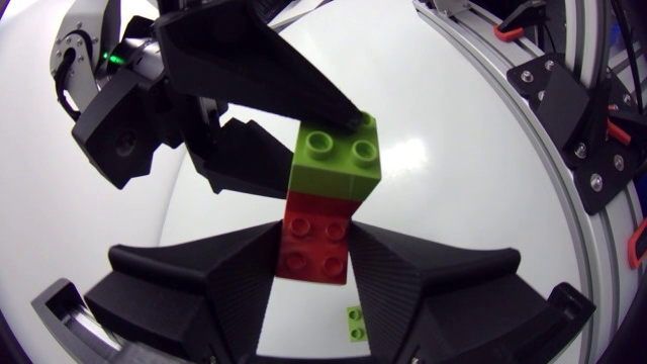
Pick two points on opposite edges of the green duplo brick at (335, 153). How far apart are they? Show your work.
Physical size ≈ 2.8 cm
Endpoints: (295, 149), (379, 159)
Size in the image = √((379 - 295)² + (159 - 149)²) = 85 px
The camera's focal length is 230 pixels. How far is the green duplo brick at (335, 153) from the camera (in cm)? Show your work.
Depth = focal length × physical size / size in the image = 230 × 2.8 / 85 = 7.6 cm
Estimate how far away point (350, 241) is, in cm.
9.5
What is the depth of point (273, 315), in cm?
23.3
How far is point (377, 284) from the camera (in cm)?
6.3
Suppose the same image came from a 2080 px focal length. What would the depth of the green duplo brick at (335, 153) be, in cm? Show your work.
Depth = focal length × physical size / size in the image = 2080 × 2.8 / 85 = 68.5 cm
